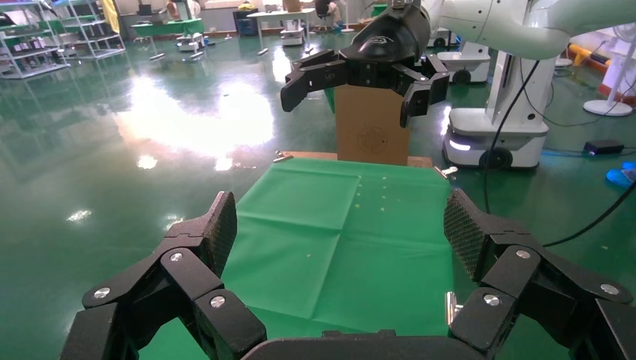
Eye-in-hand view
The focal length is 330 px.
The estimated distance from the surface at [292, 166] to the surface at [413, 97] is 85.1cm.
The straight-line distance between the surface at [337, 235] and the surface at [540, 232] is 116.4cm.
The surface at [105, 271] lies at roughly 151.3cm from the camera.
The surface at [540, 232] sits 147.5cm from the camera.
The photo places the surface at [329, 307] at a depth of 65.2cm.
